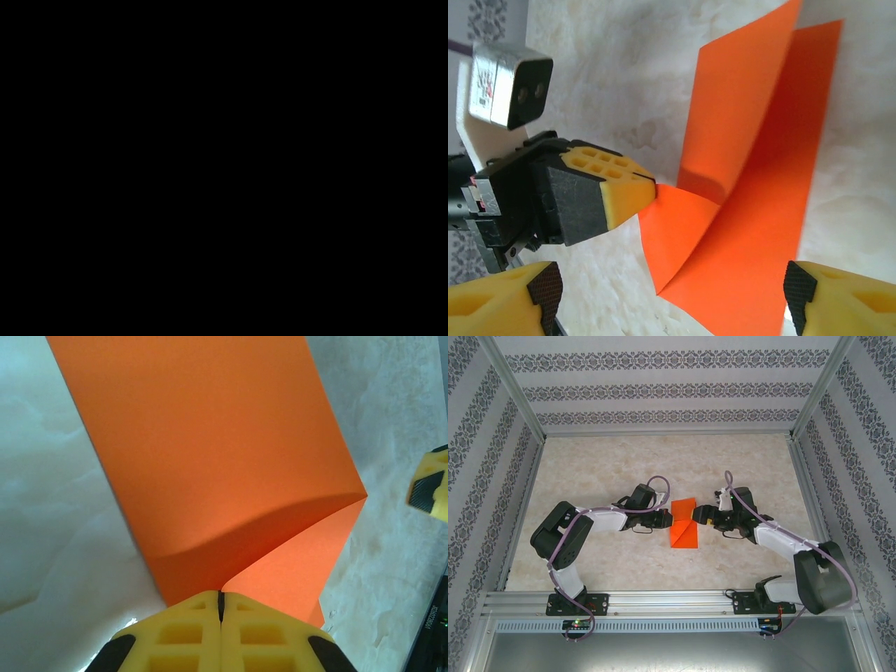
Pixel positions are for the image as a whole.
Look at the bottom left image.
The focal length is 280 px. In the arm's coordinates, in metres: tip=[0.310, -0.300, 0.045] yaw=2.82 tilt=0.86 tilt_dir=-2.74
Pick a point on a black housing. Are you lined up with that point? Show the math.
Black housing: pixel (435, 630)
Spot straight below the gripper: (177, 591)
Gap right in the picture ≈ 0.360 m
Gap up in the picture ≈ -0.098 m
Picture right, in the arm's axes = (cos(yaw), sin(yaw)) = (cos(2.82), sin(2.82)) = (-0.949, 0.316)
Picture up, in the arm's axes = (-sin(yaw), cos(yaw)) = (-0.316, -0.949)
Move = gap right * picture right + gap up * picture up = 0.360 * (-0.949, 0.316) + (-0.098) * (-0.316, -0.949) = (-0.311, 0.207) m
Goal = tip + move = (0.310, -0.300) + (-0.311, 0.207) = (-0.001, -0.093) m
Length of the move = sqrt((-0.311)^2 + 0.207^2) = 0.374 m
Lined up (within 0.02 m)? 0.374 >= 0.02, so no
